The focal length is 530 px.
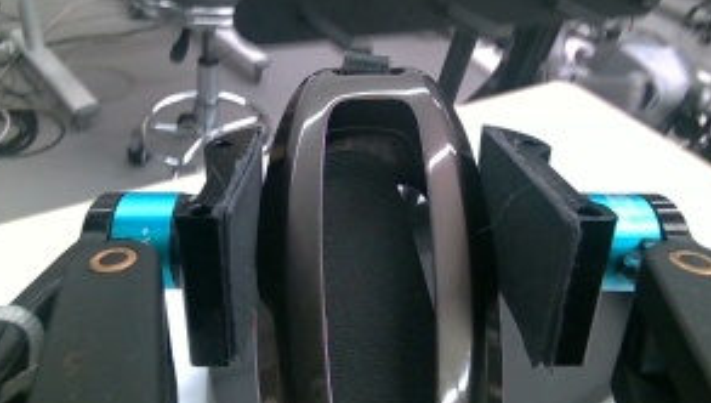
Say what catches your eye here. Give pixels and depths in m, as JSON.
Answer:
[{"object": "glossy dark oval-framed stand", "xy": [370, 277], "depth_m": 0.096}]

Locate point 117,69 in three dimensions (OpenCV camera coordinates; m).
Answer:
(-0.765, -0.425, 1.626)

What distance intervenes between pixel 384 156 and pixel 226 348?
0.052 m

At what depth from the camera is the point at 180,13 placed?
0.905 metres

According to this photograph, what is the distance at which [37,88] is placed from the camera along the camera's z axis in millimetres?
1470

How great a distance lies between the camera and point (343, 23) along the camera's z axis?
0.662ft

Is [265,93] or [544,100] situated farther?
[265,93]

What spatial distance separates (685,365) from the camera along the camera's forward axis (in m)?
0.061

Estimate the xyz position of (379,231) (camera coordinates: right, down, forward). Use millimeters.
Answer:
(4, 6, 101)

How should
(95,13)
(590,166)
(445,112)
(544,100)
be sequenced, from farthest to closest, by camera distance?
1. (95,13)
2. (544,100)
3. (590,166)
4. (445,112)

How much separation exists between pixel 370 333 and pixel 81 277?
0.047 metres

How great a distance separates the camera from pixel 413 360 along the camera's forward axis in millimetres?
91

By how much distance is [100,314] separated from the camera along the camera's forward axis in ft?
0.197

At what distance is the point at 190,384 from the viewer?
0.887 ft

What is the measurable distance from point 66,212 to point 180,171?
37.91 inches

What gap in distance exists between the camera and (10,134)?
1313 millimetres

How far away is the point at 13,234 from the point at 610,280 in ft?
1.171

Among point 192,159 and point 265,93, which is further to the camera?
point 265,93
